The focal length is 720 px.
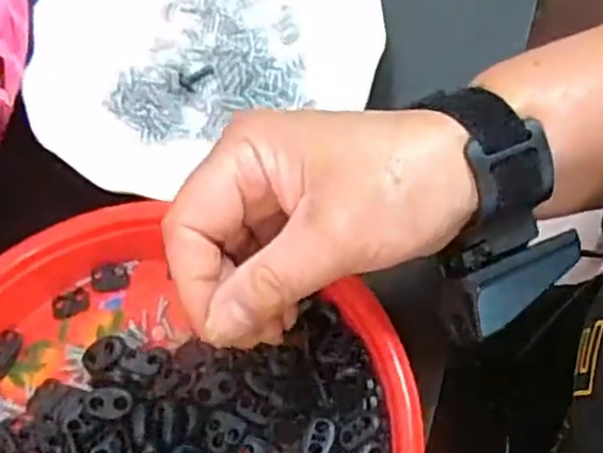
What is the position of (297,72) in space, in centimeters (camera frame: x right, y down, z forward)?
(0.1, -8.3, 42.0)

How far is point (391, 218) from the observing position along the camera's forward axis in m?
0.256

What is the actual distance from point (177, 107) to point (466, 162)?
203 millimetres

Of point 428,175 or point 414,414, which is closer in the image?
point 428,175

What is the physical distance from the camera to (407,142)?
0.265 metres

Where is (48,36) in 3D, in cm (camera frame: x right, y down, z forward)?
(-12.8, -9.6, 43.8)

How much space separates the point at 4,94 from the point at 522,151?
247mm

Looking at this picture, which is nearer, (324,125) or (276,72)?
(324,125)

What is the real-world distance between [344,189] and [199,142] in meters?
0.174

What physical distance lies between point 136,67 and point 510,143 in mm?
246

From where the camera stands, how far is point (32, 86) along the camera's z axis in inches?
16.85

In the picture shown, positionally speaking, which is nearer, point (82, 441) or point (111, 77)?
point (82, 441)

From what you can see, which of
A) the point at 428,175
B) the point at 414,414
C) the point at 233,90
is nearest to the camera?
the point at 428,175

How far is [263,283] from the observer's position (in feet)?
0.842

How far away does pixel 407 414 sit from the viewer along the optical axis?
0.311 meters

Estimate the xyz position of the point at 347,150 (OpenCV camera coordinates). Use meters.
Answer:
(0.018, -0.026, 0.262)

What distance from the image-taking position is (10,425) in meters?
0.366

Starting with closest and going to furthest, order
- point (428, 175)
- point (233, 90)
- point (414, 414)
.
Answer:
1. point (428, 175)
2. point (414, 414)
3. point (233, 90)

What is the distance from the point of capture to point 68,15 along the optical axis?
446 mm

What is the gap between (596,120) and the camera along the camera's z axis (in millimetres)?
279

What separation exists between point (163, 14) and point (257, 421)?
0.809ft

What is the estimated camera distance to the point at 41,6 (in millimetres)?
443

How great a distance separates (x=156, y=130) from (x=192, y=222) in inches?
6.47
